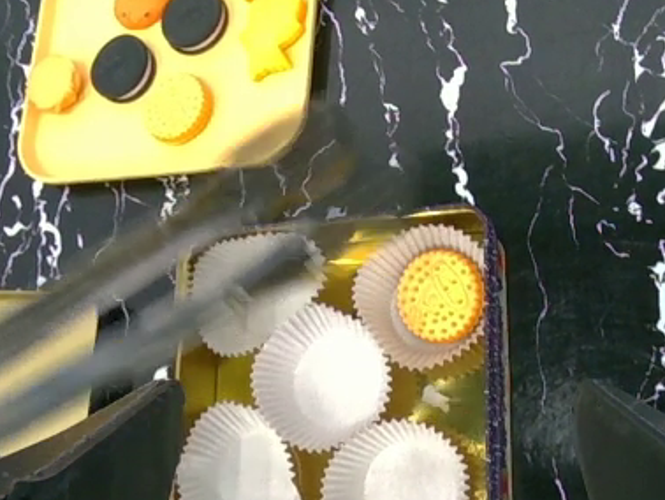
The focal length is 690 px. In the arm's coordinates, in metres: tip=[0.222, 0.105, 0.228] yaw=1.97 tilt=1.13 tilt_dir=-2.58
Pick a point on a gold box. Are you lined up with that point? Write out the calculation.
Gold box: pixel (496, 407)
Where the gripper would land if it went straight down: (523, 441)
Offset right in the image ≈ -0.004 m
Offset up in the image ≈ 0.013 m
Image right, in the arm's axes = (cos(yaw), sin(yaw)) = (cos(1.97), sin(1.97)) = (-0.389, 0.921)
Image up, in the arm's axes = (-sin(yaw), cos(yaw)) = (-0.921, -0.389)
Move = offset right × image right + offset up × image up = -0.004 × (-0.389, 0.921) + 0.013 × (-0.921, -0.389) = (-0.010, -0.009) m
Target = tip + move = (0.222, 0.105) + (-0.010, -0.009) = (0.212, 0.096) m
Distance to move = √((-0.010)² + (-0.009)²) = 0.013 m
Lined up (within 0.02 m)? 0.013 < 0.02, so yes
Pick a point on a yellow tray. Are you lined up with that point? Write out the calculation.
Yellow tray: pixel (166, 152)
Where the gripper would land if it went straight down: (523, 441)
Offset right in the image ≈ -0.218 m
Offset up in the image ≈ 0.190 m
Image right, in the arm's axes = (cos(yaw), sin(yaw)) = (cos(1.97), sin(1.97)) = (-0.389, 0.921)
Image up, in the arm's axes = (-sin(yaw), cos(yaw)) = (-0.921, -0.389)
Move = offset right × image right + offset up × image up = -0.218 × (-0.389, 0.921) + 0.190 × (-0.921, -0.389) = (-0.090, -0.275) m
Target = tip + move = (0.222, 0.105) + (-0.090, -0.275) = (0.132, -0.170) m
Distance to move = √((-0.090)² + (-0.275)²) = 0.289 m
Lined up (within 0.02 m)? 0.289 ≥ 0.02, so no
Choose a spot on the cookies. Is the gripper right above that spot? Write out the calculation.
Cookies: pixel (175, 29)
Where the gripper would land if it went straight down: (523, 441)
Offset right in the image ≈ -0.210 m
Offset up in the image ≈ 0.273 m
Image right, in the arm's axes = (cos(yaw), sin(yaw)) = (cos(1.97), sin(1.97)) = (-0.389, 0.921)
Image up, in the arm's axes = (-sin(yaw), cos(yaw)) = (-0.921, -0.389)
Move = offset right × image right + offset up × image up = -0.210 × (-0.389, 0.921) + 0.273 × (-0.921, -0.389) = (-0.170, -0.300) m
Target = tip + move = (0.222, 0.105) + (-0.170, -0.300) = (0.052, -0.195) m
Distance to move = √((-0.170)² + (-0.300)²) = 0.345 m
Lined up (within 0.02 m)? 0.345 ≥ 0.02, so no
